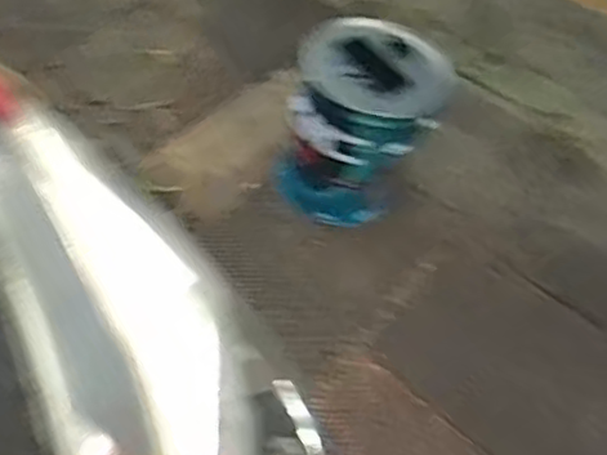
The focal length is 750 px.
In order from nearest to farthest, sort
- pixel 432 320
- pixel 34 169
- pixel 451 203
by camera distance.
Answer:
1. pixel 34 169
2. pixel 432 320
3. pixel 451 203

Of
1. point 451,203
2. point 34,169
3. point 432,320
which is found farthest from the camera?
point 451,203

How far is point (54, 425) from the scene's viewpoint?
0.397 metres

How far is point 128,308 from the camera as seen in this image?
0.454m

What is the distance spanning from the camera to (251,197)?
1755 millimetres

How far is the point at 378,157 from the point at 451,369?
0.489 m

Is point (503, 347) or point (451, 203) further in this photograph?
point (451, 203)

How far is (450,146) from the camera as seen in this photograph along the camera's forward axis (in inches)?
74.00

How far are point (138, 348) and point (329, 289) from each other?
1288 millimetres

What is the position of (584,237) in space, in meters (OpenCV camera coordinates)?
(0.633, 0.019, 1.891)

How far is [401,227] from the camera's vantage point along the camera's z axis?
1.779 metres

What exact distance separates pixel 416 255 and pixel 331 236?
19.8 centimetres

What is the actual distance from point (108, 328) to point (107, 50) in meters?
1.590

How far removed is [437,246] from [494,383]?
0.316 metres

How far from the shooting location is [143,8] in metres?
2.182

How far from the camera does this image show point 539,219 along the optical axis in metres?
1.890

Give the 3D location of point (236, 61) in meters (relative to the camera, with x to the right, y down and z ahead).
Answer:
(-0.207, -0.509, 2.259)

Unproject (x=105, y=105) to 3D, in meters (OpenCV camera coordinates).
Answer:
(-0.519, -0.321, 1.886)

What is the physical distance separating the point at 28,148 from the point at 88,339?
0.127 metres

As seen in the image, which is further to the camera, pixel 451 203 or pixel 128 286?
pixel 451 203

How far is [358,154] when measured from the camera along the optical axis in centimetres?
157.8

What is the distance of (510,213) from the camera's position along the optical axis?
6.142 feet
